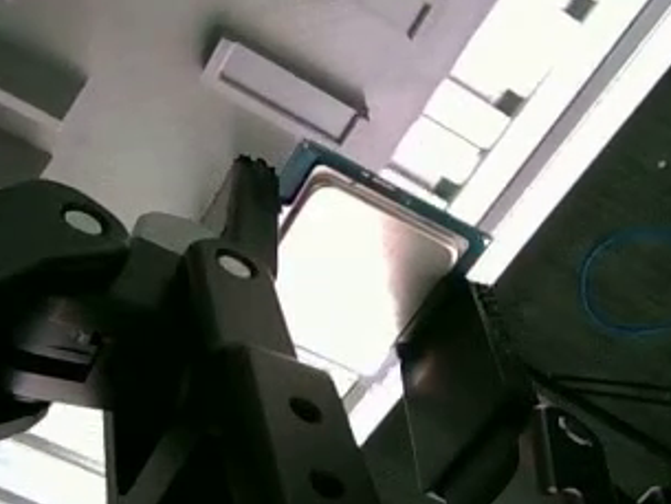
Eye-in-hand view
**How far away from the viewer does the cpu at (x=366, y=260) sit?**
Depth: 15.3 centimeters.

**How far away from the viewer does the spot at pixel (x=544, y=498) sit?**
Depth: 10.5 centimeters.

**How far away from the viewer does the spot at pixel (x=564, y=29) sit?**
Depth: 31.4 centimeters.

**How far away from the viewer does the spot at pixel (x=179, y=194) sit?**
Depth: 33.0 centimeters.

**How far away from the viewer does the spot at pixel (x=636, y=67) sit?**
Depth: 32.1 centimeters.

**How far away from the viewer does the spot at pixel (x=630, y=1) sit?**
Depth: 31.0 centimeters.

